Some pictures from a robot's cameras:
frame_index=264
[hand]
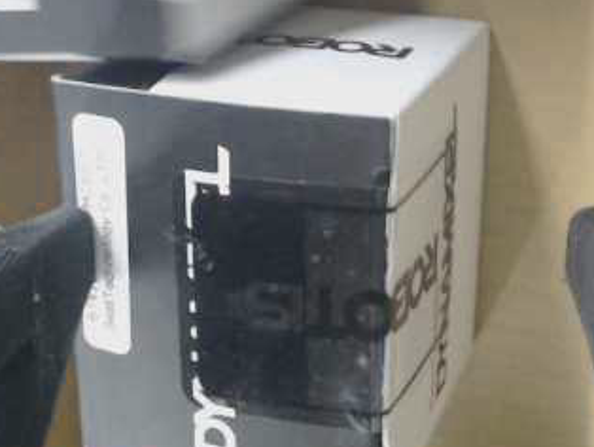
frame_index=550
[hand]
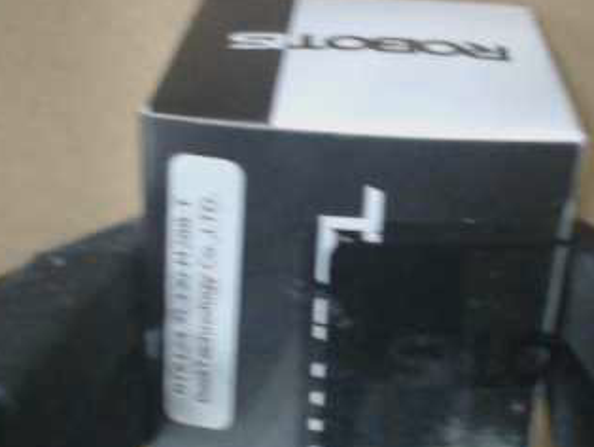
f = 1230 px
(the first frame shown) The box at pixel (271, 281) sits 15.9 centimeters from the camera.
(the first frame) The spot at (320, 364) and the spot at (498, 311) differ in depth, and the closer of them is the spot at (320, 364).
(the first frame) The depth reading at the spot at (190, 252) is 16.1 centimeters.
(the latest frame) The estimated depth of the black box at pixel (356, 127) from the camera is 13.0 centimeters.
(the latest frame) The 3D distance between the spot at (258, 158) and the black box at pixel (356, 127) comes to 1.1 centimeters.
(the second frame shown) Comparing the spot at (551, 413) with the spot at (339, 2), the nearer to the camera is the spot at (551, 413).
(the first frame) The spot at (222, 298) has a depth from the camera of 16.2 centimeters.
